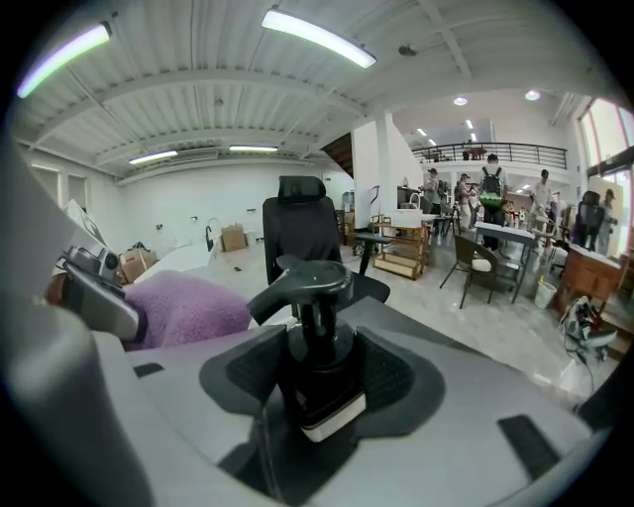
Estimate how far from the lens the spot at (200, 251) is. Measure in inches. 62.5in
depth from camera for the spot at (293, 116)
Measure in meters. 2.440m
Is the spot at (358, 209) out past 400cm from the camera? no
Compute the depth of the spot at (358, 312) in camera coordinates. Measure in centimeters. 24.4cm
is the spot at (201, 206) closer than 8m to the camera yes
